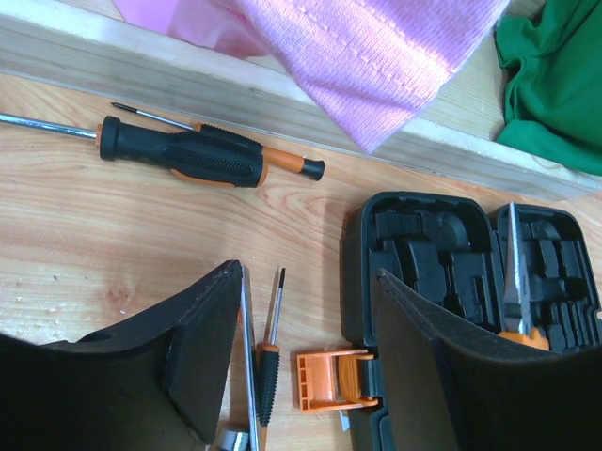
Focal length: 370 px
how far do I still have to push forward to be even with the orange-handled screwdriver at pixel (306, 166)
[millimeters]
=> about 122 mm
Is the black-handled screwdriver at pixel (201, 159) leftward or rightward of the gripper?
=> left
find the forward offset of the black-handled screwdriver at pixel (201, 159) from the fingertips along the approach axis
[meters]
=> about 0.083 m
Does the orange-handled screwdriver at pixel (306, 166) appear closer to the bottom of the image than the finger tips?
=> no
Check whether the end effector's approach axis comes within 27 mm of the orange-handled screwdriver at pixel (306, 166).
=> no
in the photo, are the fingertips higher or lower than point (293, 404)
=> higher
